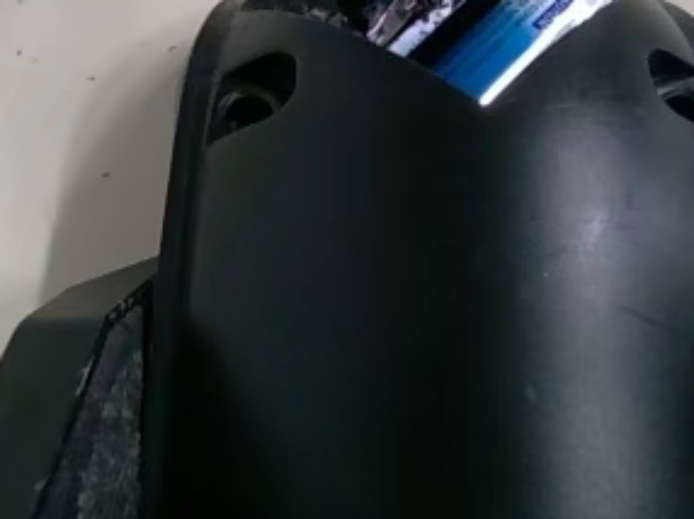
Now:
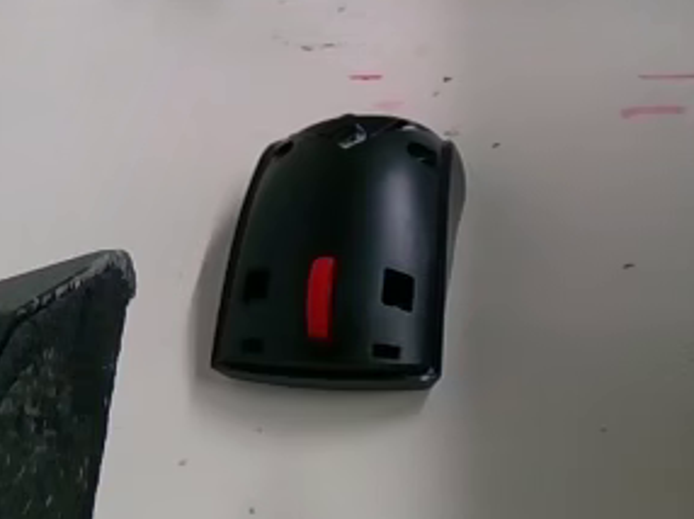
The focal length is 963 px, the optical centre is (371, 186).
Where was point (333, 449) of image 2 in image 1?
out of view
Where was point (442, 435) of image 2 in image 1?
out of view
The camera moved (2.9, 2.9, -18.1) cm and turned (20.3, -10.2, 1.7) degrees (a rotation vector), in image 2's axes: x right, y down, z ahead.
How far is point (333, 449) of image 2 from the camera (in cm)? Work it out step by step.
Match in image 1: out of view, so can't triangulate
Estimated depth ≈ 22.5 cm
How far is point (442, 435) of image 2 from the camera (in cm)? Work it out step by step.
Match in image 1: out of view, so can't triangulate
Estimated depth ≈ 22.5 cm
